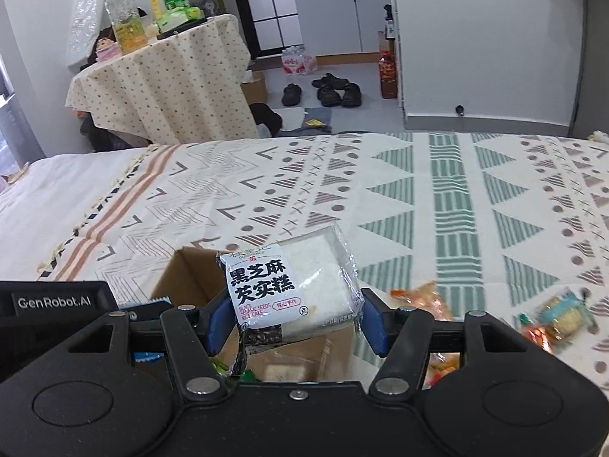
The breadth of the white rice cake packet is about 0.05 m.
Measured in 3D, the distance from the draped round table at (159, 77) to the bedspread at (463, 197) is 0.75 m.
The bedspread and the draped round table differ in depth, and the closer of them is the bedspread.
